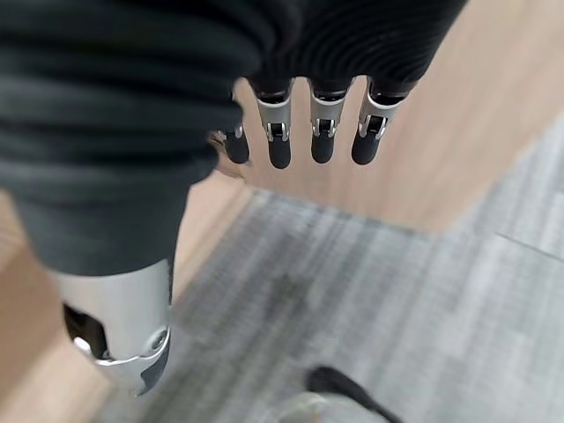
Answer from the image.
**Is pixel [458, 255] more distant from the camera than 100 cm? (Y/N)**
N.

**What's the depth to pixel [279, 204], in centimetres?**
65.4 cm.

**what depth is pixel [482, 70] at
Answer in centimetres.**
25.3 cm.

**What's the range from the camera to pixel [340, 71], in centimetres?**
8.4 cm.

